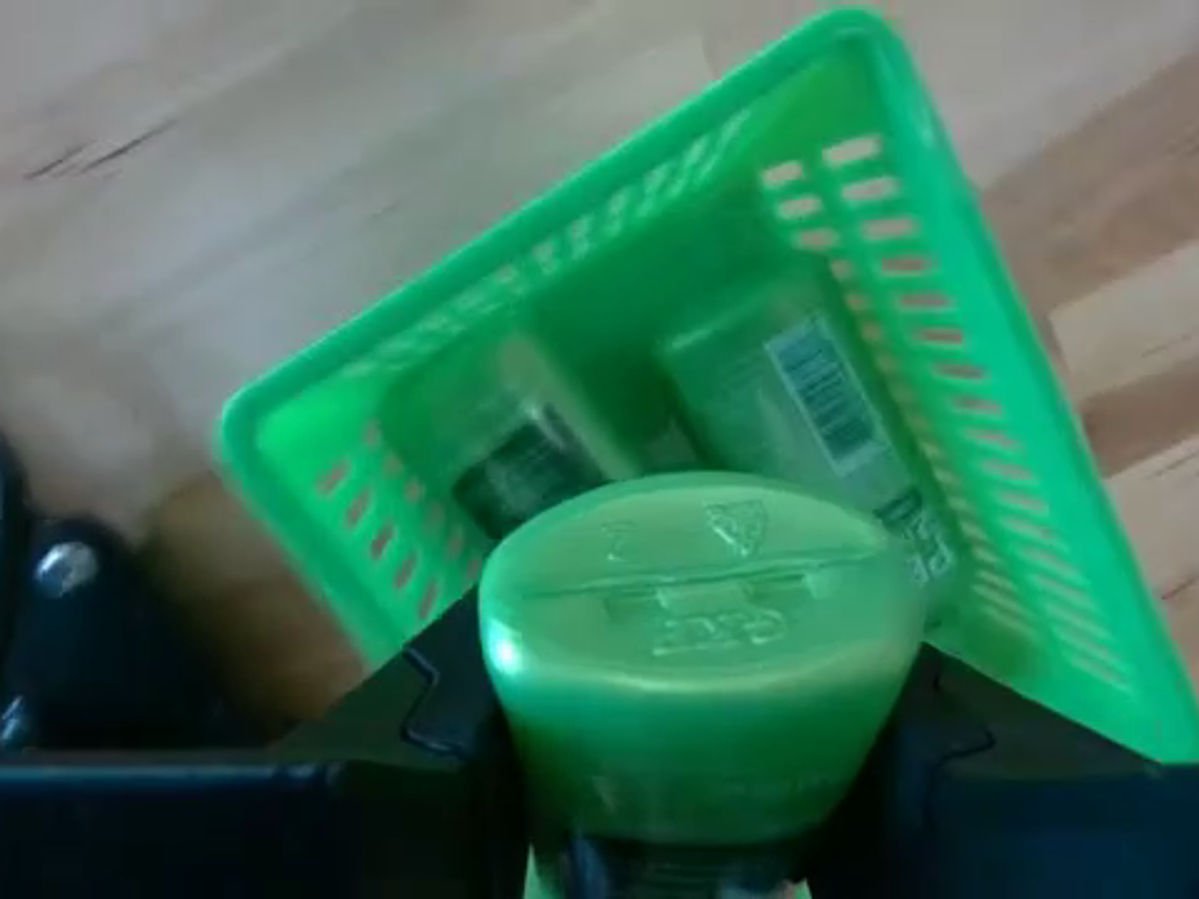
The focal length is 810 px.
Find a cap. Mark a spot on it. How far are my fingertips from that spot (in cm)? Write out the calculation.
Where the fingertips would meet: pixel (642, 598), depth ≈ 11.0 cm
Cap: pixel (860, 687), depth ≈ 6.0 cm
Forward = object depth - fingertip depth = 6.0 - 11.0 = -5.0 cm
Right of the fingertips ≈ 1.2 cm
Down from the fingertips ≈ -0.2 cm
Straight-line distance = √(forward² + right² + down²) = √((-5.0)² + 1.2² + (-0.2)²) = 5.1 cm
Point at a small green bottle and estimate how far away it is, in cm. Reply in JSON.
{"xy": [700, 635], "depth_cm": 6.4}
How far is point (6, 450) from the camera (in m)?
0.173
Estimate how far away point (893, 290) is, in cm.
13.9
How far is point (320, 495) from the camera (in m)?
0.133
